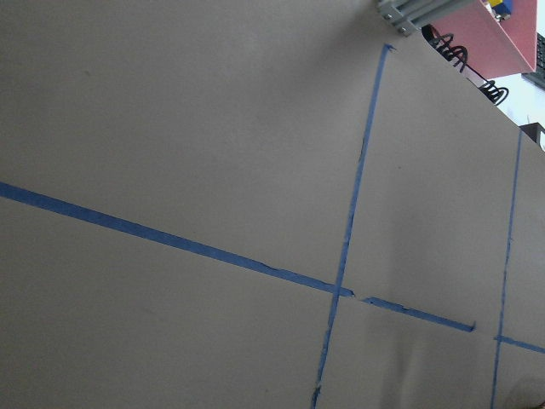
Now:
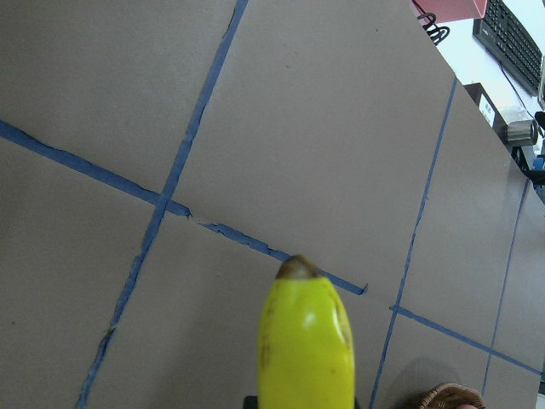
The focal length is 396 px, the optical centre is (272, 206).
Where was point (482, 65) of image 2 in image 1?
[534, 99]
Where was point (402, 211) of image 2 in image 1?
[493, 255]
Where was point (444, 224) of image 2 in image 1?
[527, 257]
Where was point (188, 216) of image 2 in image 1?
[352, 296]
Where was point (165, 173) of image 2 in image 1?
[336, 269]
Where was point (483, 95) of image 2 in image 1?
[542, 132]
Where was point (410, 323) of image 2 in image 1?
[511, 348]
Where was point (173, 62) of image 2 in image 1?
[331, 190]
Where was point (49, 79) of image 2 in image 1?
[270, 225]
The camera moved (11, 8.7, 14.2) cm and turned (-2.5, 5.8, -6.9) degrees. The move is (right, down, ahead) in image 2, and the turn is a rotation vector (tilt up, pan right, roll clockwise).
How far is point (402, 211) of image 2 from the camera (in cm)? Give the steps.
In image 1: (493, 255)
Lens distortion: small
Without the rotation = (493, 255) rotated by (2.5, -5.8, 6.9) degrees = (436, 258)
Shift in y = 258 - 211 = 47 px
Pixels from centre = 258 - 206 = 52 px
Depth = (focal length * move down - pixels from centre * move ahead) / shift = (396 * 8.7 - 52 * 14.2) / 47 = (3445.2 - 738.4) / 47 = 2706.8 / 47 = 57.6 cm
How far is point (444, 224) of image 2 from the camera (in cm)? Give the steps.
In image 1: (527, 257)
Lens distortion: small
Without the rotation = (527, 257) rotated by (2.5, -5.8, 6.9) degrees = (466, 263)
Shift in y = 263 - 224 = 39 px
Pixels from centre = 263 - 206 = 57 px
Depth = (focal length * move down - pixels from centre * move ahead) / shift = (396 * 8.7 - 57 * 14.2) / 39 = (3445.2 - 809.4) / 39 = 2635.8 / 39 = 67.6 cm
